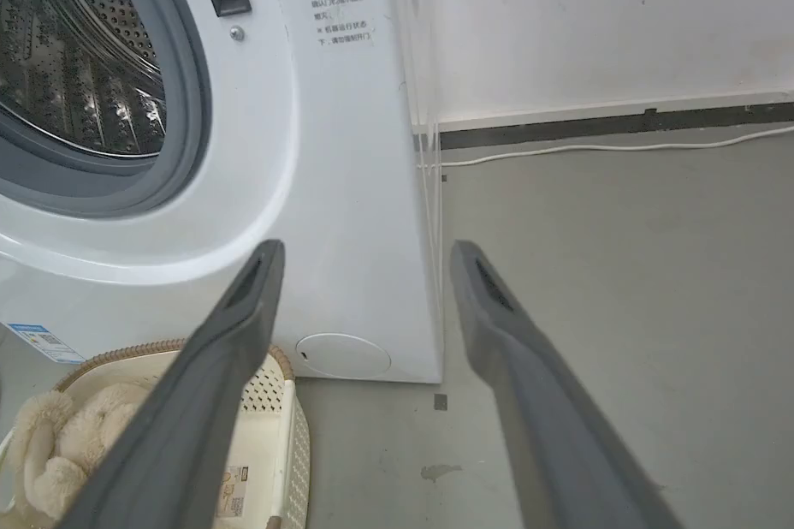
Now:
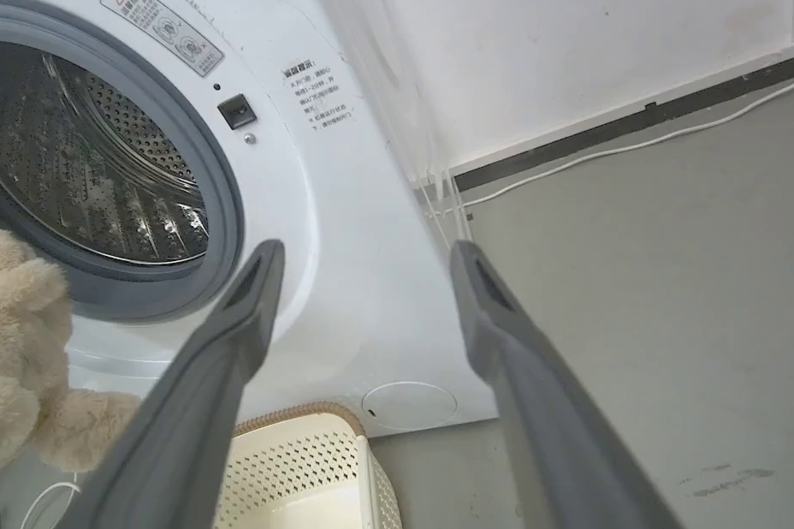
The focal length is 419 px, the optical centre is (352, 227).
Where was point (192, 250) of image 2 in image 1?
[144, 145]
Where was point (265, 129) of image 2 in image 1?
[259, 26]
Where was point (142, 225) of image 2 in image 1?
[90, 103]
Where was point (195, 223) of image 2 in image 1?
[152, 115]
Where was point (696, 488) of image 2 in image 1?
hidden
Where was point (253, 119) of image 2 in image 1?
[247, 9]
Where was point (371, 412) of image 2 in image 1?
[304, 354]
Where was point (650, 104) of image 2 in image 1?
[651, 109]
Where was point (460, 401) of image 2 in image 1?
[395, 362]
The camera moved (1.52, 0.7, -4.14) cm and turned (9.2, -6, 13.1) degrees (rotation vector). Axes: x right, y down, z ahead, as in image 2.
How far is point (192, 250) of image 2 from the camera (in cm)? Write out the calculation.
Match in image 1: (144, 145)
Lens distortion: small
Without the rotation = (144, 145) rotated by (-9.2, 6, -13.1) degrees = (193, 256)
Shift in y = 256 − 250 = 6 px, too small to triangulate
Estimated depth ≈ 52.8 cm
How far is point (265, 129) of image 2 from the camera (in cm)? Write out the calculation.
Match in image 1: (259, 26)
Lens distortion: small
Without the rotation = (259, 26) rotated by (-9.2, 6, -13.1) degrees = (275, 125)
Shift in x = 275 − 265 = 10 px
Pixels from centre = 275 − 352 = -77 px
Depth = (focal length × move right − pixels from centre × move ahead) ÷ shift = (419 × 1.52 − (-77) × (-4.14)) ÷ 10 = (636.88 − 318.78) ÷ 10 = 318.1 ÷ 10 = 31.8 cm
